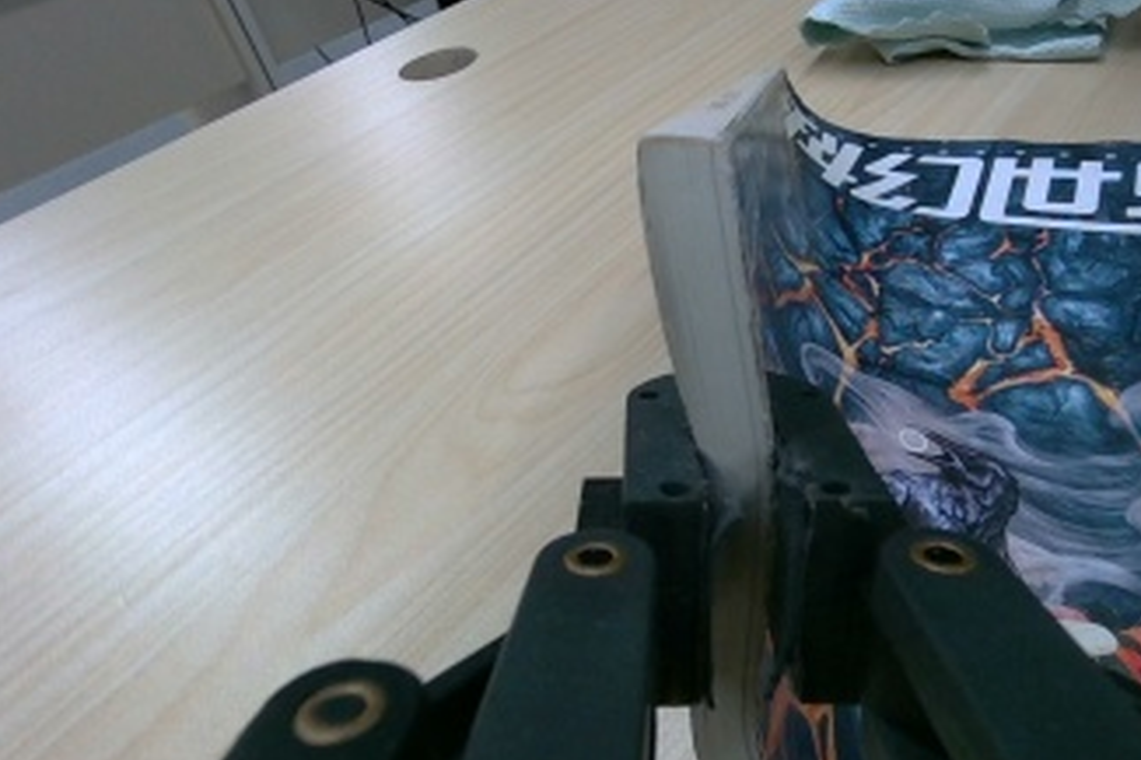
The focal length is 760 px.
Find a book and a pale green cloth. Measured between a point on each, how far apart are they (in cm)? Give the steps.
Book: at (1044, 302), depth ≈ 22.6 cm
Pale green cloth: at (1034, 15), depth ≈ 35.4 cm
Offset across the image ≈ 16.0 cm
Depth offset = 35.4 - 22.6 = 12.8 cm
Distance = √(offset across the image² + depth offset²) = √(16.0² + 12.8²) = 20.5 cm
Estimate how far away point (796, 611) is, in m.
0.080
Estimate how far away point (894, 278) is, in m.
0.241
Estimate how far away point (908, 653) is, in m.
0.064
